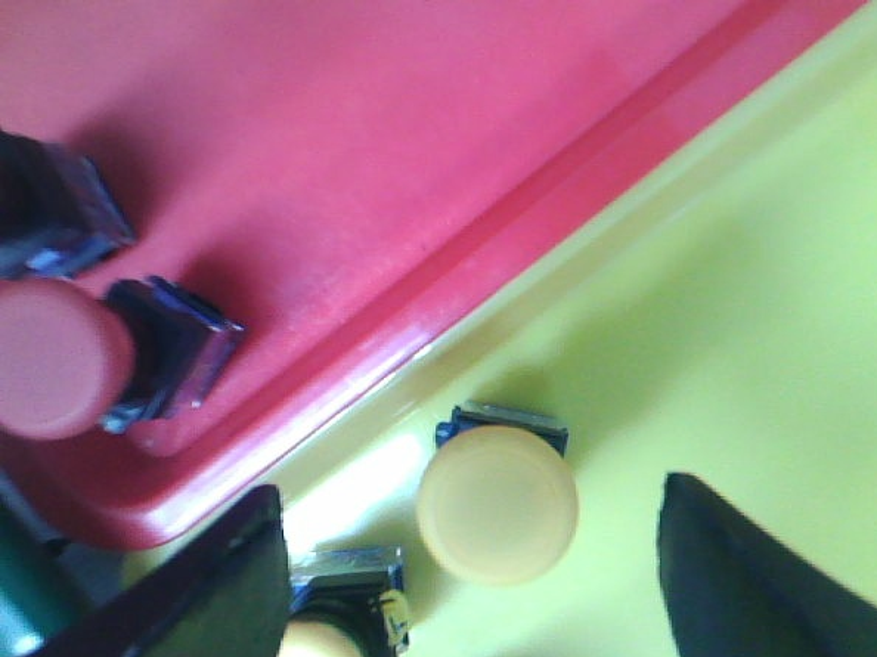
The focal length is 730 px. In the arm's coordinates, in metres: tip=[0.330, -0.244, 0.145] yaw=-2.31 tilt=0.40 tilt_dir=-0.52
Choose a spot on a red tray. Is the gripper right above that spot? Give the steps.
Red tray: pixel (343, 169)
Where the gripper would land: (504, 482)
Error right in the picture ~ -0.055 m
Error up in the picture ~ 0.092 m
Picture right, in the arm's axes = (cos(yaw), sin(yaw)) = (cos(-2.31), sin(-2.31)) = (-0.674, -0.739)
Picture up, in the arm's axes = (-sin(yaw), cos(yaw)) = (0.739, -0.674)
Move = error right * picture right + error up * picture up = -0.055 * (-0.674, -0.739) + 0.092 * (0.739, -0.674) = (0.105, -0.021) m
Target = tip + move = (0.330, -0.244) + (0.105, -0.021) = (0.435, -0.265) m
Length of the move = sqrt(0.105**2 + (-0.021)**2) = 0.107 m
Lined up (within 0.02 m)? 0.107 >= 0.02, so no
